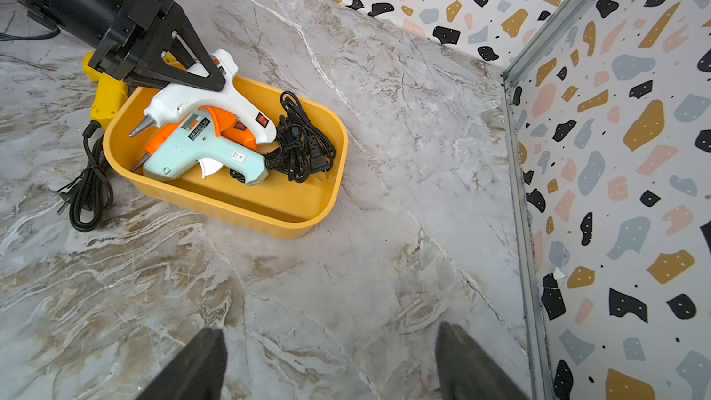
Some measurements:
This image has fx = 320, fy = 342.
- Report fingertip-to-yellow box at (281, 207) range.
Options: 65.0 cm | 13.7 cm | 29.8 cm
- 29.8 cm
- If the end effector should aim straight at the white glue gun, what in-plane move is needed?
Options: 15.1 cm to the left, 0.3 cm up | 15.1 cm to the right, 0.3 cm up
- 15.1 cm to the left, 0.3 cm up
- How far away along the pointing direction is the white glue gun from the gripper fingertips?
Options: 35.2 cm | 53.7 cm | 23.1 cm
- 23.1 cm
